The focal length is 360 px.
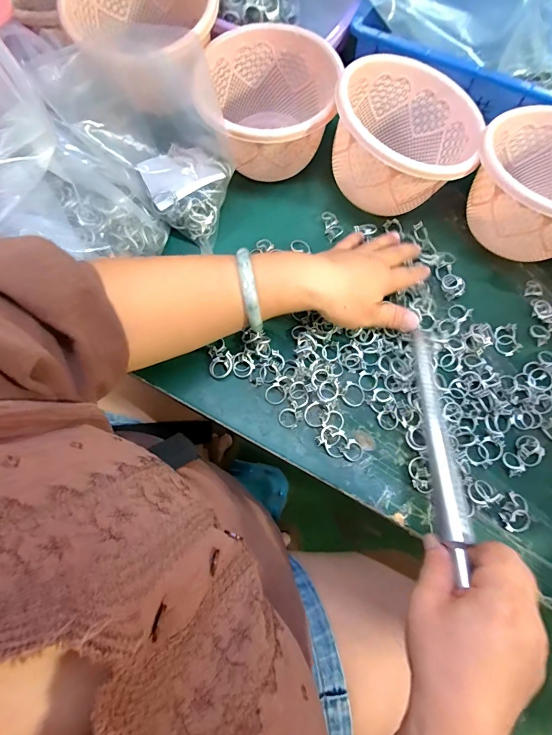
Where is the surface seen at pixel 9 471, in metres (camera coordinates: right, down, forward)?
(-0.114, 0.045, 0.154)

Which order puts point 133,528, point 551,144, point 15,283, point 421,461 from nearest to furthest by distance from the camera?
point 133,528
point 15,283
point 421,461
point 551,144

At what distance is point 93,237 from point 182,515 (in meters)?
0.279

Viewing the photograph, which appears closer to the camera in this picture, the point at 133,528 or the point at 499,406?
the point at 133,528

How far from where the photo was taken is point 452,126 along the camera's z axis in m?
0.379

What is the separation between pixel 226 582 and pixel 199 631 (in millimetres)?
28

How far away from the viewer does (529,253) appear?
1.176ft

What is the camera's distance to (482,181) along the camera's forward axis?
1.146ft

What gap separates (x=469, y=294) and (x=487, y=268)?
0.039m

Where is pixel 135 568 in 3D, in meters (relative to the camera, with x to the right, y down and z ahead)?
(-0.056, 0.080, 0.144)

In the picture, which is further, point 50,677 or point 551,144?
point 551,144

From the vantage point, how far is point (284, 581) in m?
0.302

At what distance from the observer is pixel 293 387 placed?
0.332 meters

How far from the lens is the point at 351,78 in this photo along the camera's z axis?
0.338m

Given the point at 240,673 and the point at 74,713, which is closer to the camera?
the point at 74,713

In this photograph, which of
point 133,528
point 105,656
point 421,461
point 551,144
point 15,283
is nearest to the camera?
point 105,656

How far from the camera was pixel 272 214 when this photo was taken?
1.369ft

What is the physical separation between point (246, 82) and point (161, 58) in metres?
0.111

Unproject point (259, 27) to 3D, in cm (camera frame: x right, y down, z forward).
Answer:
(-1.7, -35.6, 37.6)

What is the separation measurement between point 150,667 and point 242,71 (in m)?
0.523

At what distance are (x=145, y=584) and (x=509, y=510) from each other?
298mm

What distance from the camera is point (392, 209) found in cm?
37.8

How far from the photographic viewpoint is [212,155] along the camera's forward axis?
373mm
